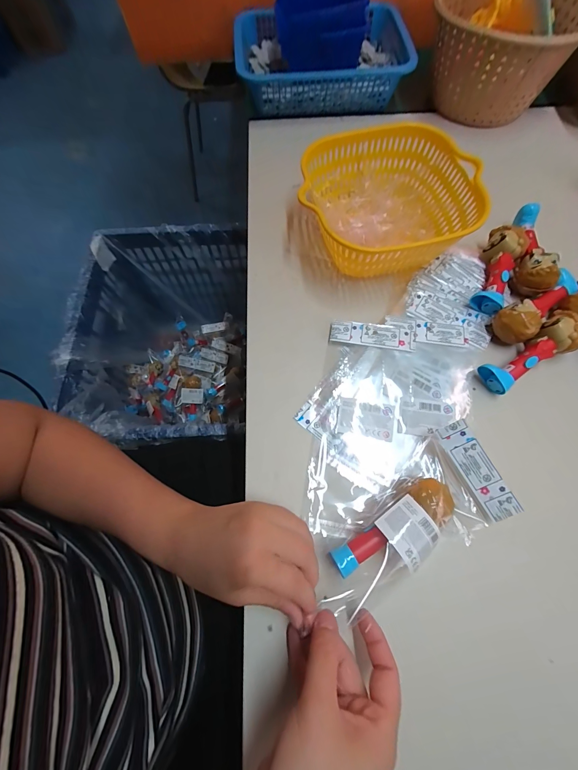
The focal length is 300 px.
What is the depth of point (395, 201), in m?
0.34
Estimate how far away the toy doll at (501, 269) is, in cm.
36.6
